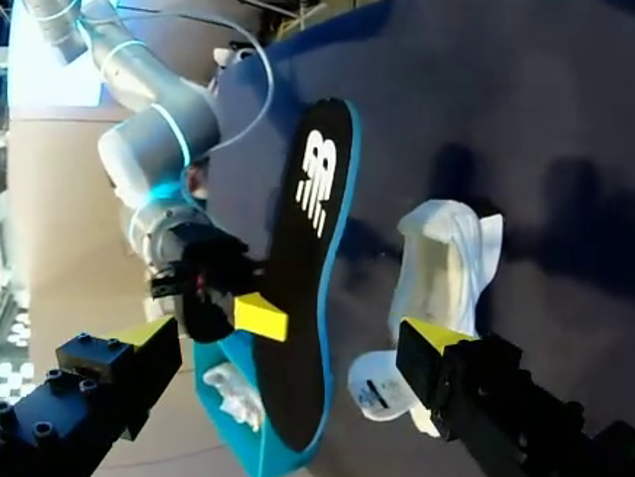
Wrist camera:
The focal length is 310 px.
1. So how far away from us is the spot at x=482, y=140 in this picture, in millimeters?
I'd estimate 304 mm.
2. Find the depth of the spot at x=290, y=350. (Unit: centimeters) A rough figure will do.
It's roughly 20 cm from the lens.
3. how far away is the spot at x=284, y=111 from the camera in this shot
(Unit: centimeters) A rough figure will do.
I'd say 60 cm.
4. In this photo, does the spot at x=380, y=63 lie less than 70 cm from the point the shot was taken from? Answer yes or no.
yes
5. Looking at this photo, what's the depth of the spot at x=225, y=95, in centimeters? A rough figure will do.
Looks like 83 cm.
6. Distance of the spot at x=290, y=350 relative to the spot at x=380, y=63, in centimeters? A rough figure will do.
About 40 cm, straight-line.
